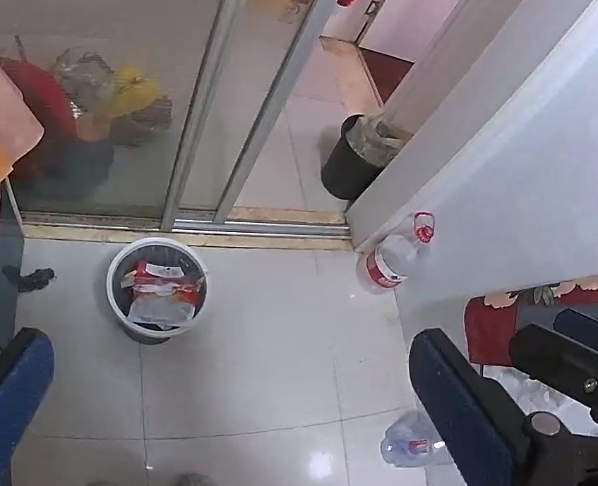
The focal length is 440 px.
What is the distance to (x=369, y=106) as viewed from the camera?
199.2cm

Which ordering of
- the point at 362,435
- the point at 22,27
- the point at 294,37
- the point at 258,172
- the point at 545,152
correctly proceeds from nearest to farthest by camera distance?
1. the point at 22,27
2. the point at 294,37
3. the point at 545,152
4. the point at 362,435
5. the point at 258,172

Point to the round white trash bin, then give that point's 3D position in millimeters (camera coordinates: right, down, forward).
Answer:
(157, 288), at (-331, 112, 979)

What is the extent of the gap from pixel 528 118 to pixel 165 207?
1026 mm

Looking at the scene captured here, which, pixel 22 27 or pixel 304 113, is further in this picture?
pixel 304 113

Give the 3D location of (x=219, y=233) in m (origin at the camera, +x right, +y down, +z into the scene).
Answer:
(-0.253, -0.029, 1.376)

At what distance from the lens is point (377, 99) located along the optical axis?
2048 mm

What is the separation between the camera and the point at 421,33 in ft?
7.108

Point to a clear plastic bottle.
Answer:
(395,257)

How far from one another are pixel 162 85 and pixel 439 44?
0.970 meters

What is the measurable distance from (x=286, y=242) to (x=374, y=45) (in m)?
1.405

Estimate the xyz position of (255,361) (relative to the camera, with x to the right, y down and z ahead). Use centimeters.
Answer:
(-11.9, 35.1, 124.3)

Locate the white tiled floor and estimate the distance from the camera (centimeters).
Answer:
[261, 362], 125.1 centimeters

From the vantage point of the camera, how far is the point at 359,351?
4.584ft

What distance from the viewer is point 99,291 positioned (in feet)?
3.726

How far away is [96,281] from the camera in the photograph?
3.758ft

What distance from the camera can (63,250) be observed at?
1.136m

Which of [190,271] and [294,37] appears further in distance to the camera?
[190,271]

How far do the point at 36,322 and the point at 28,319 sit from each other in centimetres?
2.4

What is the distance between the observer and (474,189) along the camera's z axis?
1.187 m
